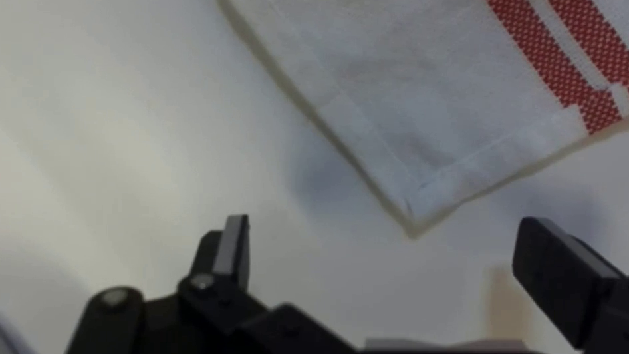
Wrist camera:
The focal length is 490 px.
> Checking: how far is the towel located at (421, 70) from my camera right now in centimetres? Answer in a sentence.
In this image, the depth of the towel located at (421, 70) is roughly 17.1 cm.
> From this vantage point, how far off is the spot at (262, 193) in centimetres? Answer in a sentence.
The camera is separated from the spot at (262, 193) by 18.9 cm.
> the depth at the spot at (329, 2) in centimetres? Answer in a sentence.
The photo places the spot at (329, 2) at a depth of 16.8 cm.
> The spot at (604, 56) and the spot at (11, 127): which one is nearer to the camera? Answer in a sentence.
Comparing the spot at (604, 56) and the spot at (11, 127), the smaller distance from the camera belongs to the spot at (604, 56).
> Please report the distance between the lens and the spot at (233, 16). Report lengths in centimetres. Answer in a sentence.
In this image, the depth of the spot at (233, 16) is roughly 17.3 cm.
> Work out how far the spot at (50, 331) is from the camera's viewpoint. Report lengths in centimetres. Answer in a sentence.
Seen from the camera, the spot at (50, 331) lies at a depth of 21.7 cm.
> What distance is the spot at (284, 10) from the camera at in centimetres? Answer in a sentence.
The photo places the spot at (284, 10) at a depth of 17.0 cm.
